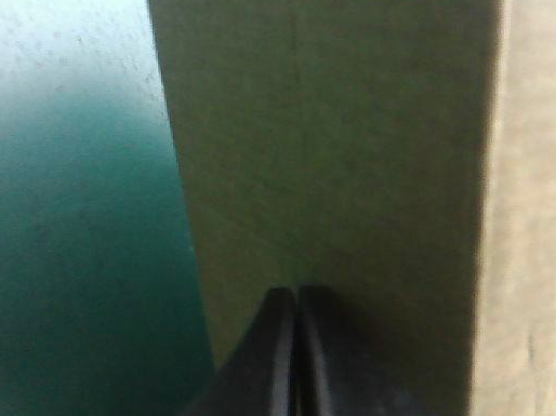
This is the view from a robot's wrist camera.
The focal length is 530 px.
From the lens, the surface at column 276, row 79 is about 108 millimeters away.
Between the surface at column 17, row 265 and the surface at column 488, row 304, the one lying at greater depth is the surface at column 17, row 265.
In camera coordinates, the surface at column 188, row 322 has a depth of 323 millimeters.
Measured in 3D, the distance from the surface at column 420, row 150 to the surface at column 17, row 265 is 221 millimeters.
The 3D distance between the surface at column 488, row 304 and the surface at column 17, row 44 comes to 272 millimeters.
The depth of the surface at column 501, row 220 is 79 millimeters.
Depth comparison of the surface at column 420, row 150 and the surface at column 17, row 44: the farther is the surface at column 17, row 44.
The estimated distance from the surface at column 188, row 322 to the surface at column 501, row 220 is 268 millimeters.
